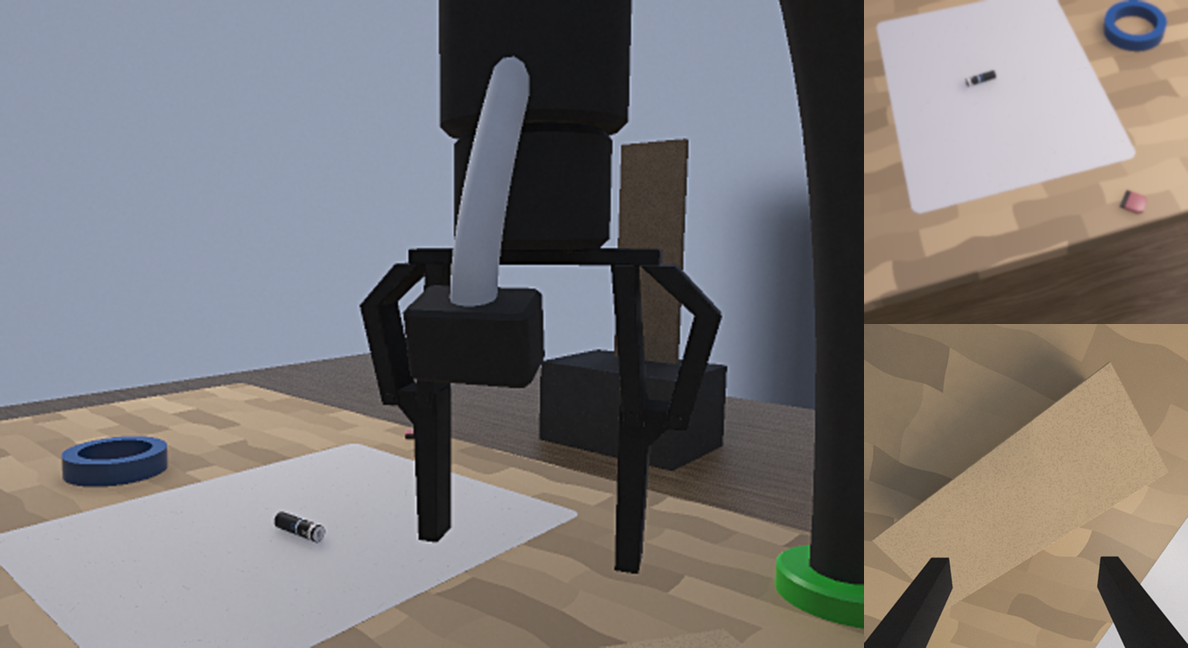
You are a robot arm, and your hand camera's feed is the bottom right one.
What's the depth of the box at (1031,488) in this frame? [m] Roughly 0.163 meters.
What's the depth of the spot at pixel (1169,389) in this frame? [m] Roughly 0.195 meters.
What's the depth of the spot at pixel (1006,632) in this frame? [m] Roughly 0.282 meters.
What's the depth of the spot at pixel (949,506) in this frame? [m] Roughly 0.167 meters.
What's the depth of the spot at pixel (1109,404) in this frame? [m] Roughly 0.145 meters.
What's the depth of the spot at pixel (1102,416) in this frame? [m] Roughly 0.148 meters.
